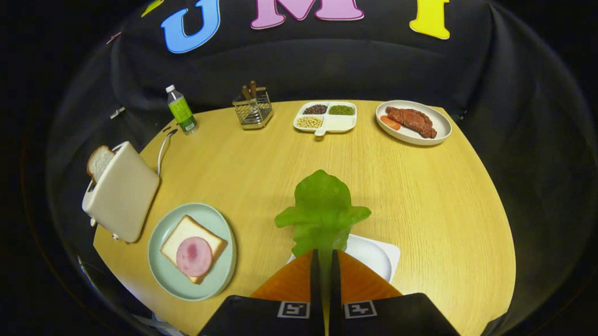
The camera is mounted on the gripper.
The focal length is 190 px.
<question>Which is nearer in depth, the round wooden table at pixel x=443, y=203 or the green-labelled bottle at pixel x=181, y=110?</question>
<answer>Looks like the round wooden table.</answer>
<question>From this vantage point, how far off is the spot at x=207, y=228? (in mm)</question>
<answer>282 millimeters or so.</answer>
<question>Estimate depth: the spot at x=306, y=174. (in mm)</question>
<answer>357 millimeters, roughly.</answer>
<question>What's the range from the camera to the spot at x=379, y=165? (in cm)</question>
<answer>Roughly 33.8 centimeters.</answer>
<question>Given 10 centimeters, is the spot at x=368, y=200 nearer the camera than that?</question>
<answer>No.</answer>
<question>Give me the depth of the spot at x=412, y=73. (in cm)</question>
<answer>That's 48.7 centimeters.</answer>
